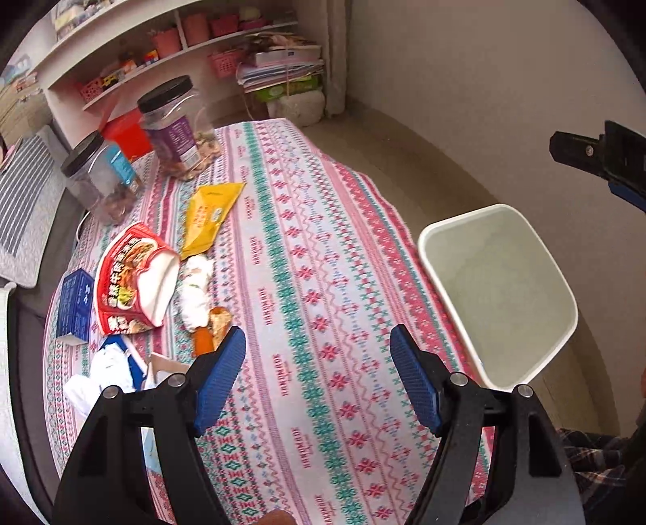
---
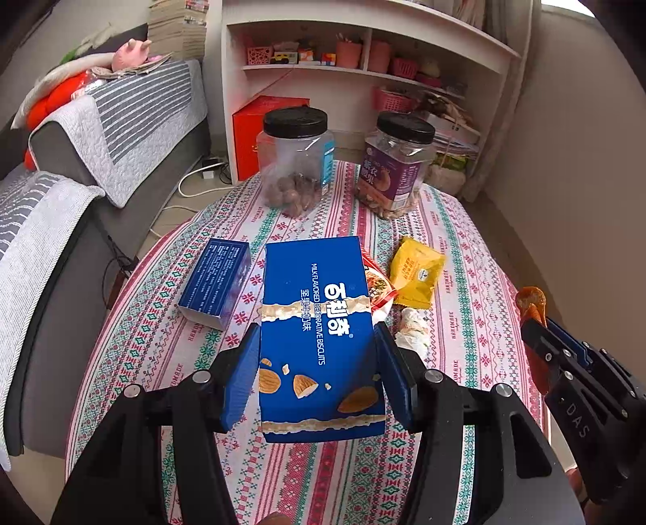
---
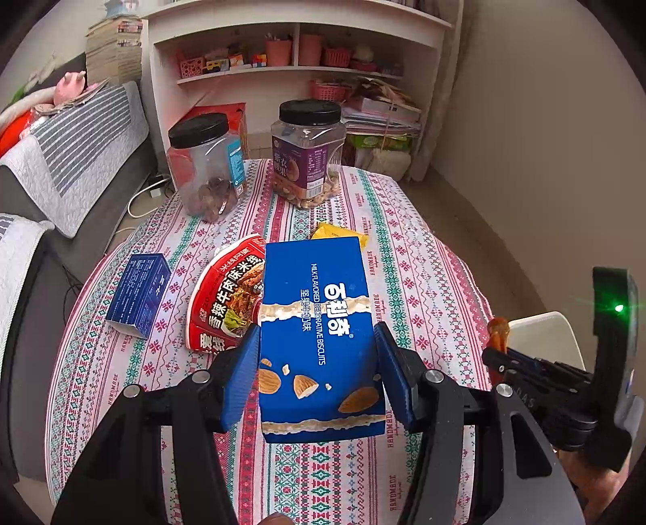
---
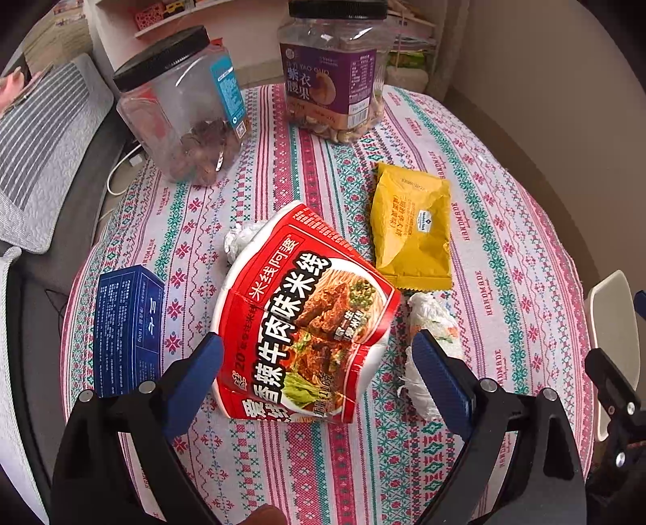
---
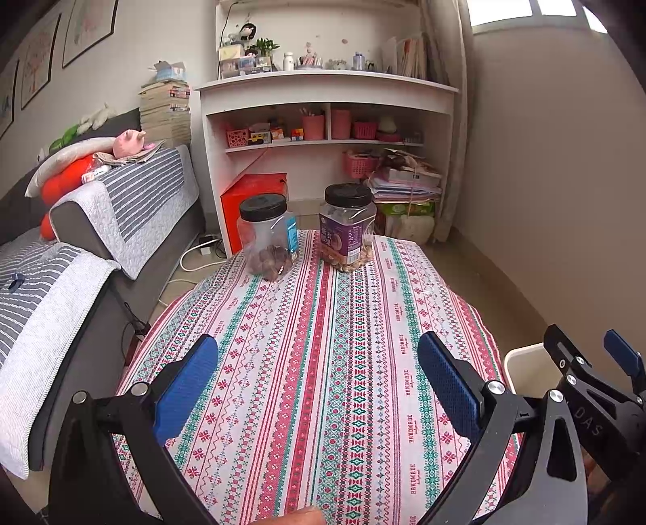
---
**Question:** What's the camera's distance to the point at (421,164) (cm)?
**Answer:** About 95.2 cm from the camera.

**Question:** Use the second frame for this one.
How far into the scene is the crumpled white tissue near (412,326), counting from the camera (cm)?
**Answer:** It's roughly 25.4 cm from the lens.

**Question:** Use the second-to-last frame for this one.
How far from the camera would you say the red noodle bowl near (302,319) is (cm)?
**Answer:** Approximately 11.7 cm.

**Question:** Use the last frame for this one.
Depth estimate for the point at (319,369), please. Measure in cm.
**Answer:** Close to 34.2 cm.

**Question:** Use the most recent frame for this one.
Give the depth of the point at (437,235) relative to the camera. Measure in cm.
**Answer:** Somewhere near 106.5 cm.

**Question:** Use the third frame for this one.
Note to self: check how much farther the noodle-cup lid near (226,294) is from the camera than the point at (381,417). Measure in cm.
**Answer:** That's about 13.1 cm.

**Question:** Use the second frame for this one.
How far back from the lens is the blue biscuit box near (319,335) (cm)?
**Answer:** The camera is 11.3 cm from the blue biscuit box near (319,335).

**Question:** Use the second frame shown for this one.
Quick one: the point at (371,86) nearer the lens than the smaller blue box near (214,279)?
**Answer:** No.

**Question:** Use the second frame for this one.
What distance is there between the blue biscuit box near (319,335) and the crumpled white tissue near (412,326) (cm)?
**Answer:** Roughly 17.7 cm in a straight line.

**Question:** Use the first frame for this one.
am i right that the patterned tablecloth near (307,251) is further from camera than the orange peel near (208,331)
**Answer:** Yes.

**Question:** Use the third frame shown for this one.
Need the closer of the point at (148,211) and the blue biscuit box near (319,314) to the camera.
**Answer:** The blue biscuit box near (319,314) is closer.

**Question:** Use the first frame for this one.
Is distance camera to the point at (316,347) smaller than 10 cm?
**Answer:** No.

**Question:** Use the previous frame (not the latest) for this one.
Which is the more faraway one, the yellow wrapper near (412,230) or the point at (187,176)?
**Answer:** The point at (187,176) is further.

